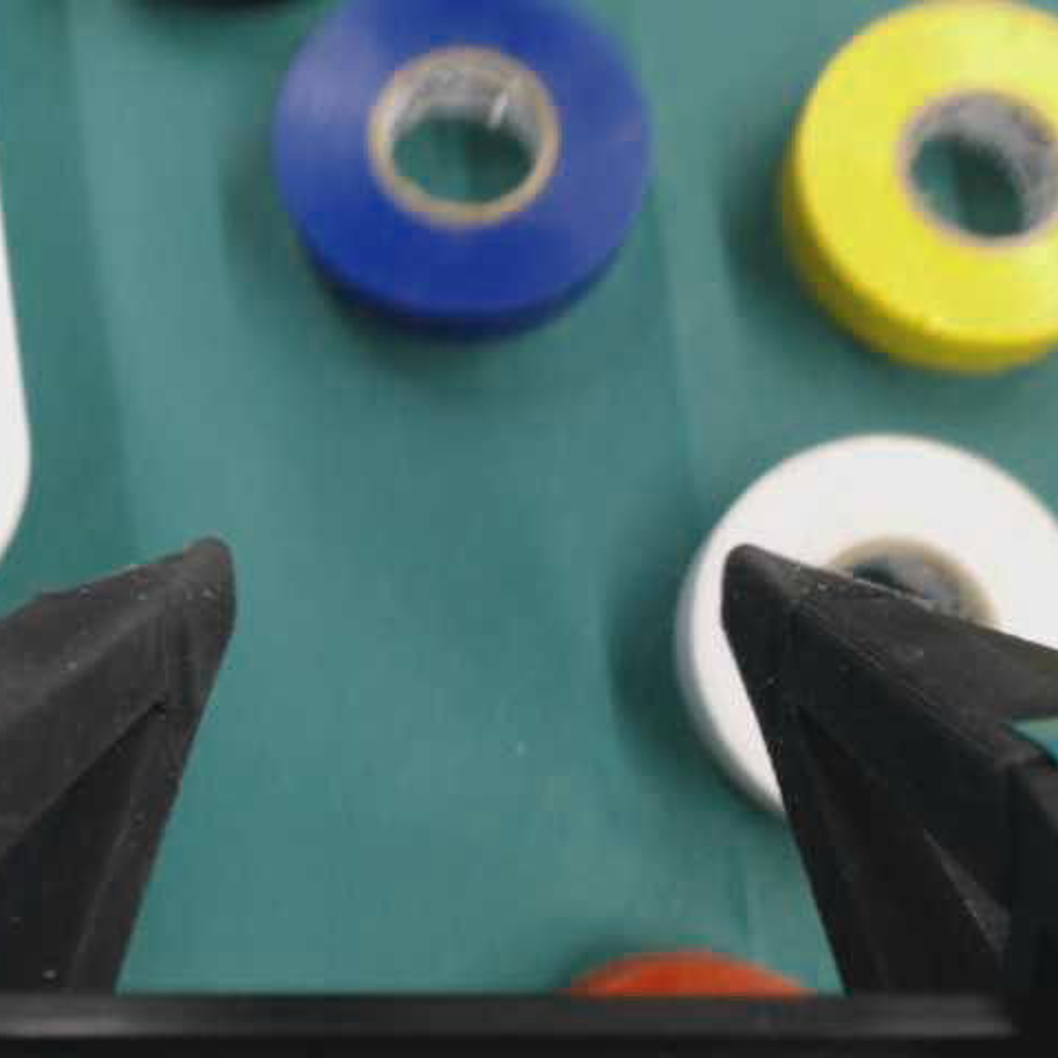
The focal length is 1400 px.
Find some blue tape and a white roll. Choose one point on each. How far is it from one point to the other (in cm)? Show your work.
Blue tape: pixel (505, 274), depth ≈ 27.0 cm
White roll: pixel (962, 530), depth ≈ 26.0 cm
Difference across the image ≈ 9.7 cm
Depth difference = 27.0 - 26.0 = 1.0 cm
Total distance = √(difference across the image² + depth difference²) = √(9.7² + 1.0²) = 9.8 cm
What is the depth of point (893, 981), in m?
0.121
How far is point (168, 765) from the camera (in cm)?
14.3
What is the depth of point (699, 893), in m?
0.264
